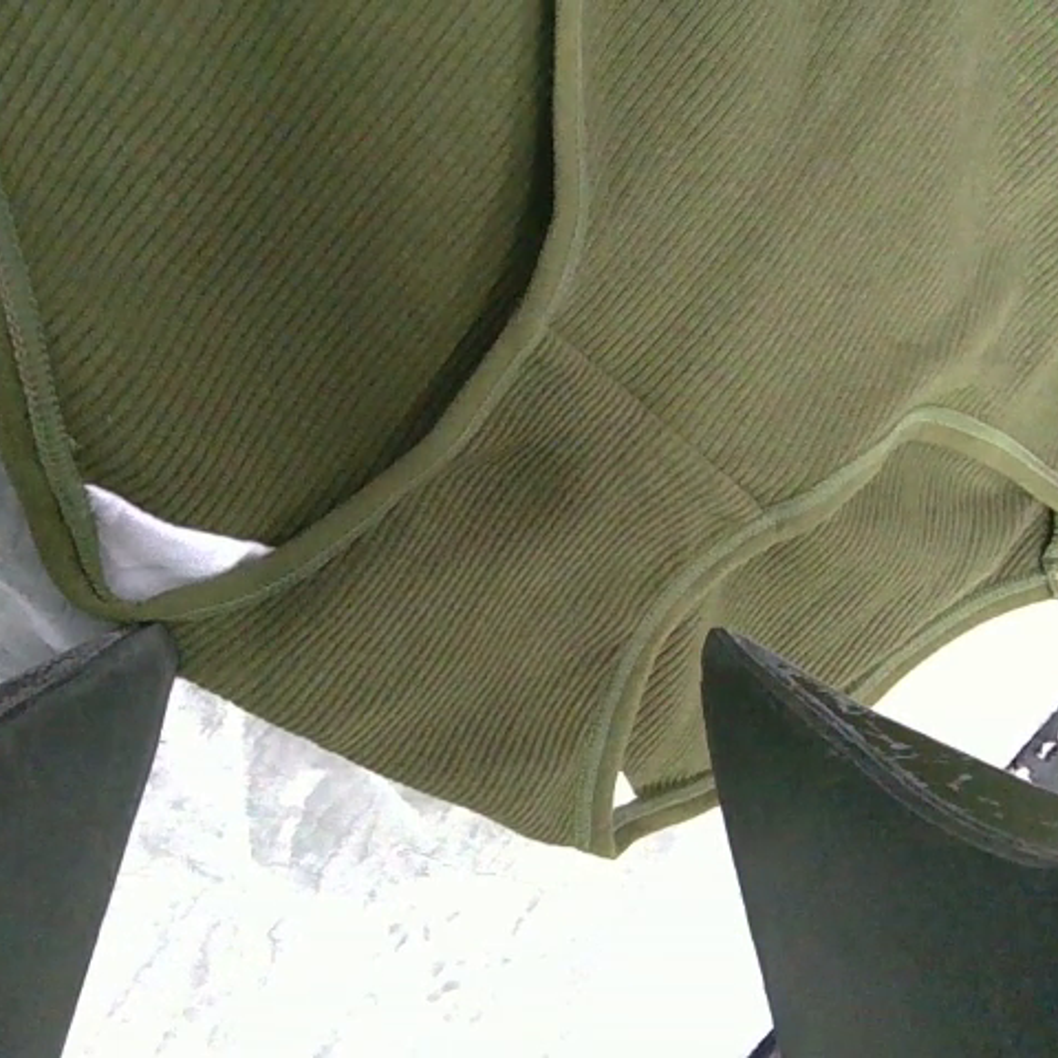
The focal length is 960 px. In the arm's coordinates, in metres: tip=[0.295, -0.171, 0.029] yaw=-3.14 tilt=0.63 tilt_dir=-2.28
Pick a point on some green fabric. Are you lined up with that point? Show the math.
Green fabric: at (660, 320)
Going straight down, the gripper lands at: (390, 600)
Gap right in the image ≈ 0.047 m
Gap up in the image ≈ 0.045 m
Image right, in the arm's axes = (cos(yaw), sin(yaw)) = (cos(-3.14), sin(-3.14)) = (-1.000, -0.002)
Image up, in the arm's axes = (-sin(yaw), cos(yaw)) = (0.002, -1.000)
Move = gap right * image right + gap up * image up = 0.047 * (-1.000, -0.002) + 0.045 * (0.002, -1.000) = (-0.047, -0.045) m
Goal = tip + move = (0.295, -0.171) + (-0.047, -0.045) = (0.248, -0.216) m
Distance to move = sqrt((-0.047)^2 + (-0.045)^2) = 0.065 m
Lined up (within 0.02 m)? 0.065 >= 0.02, so no
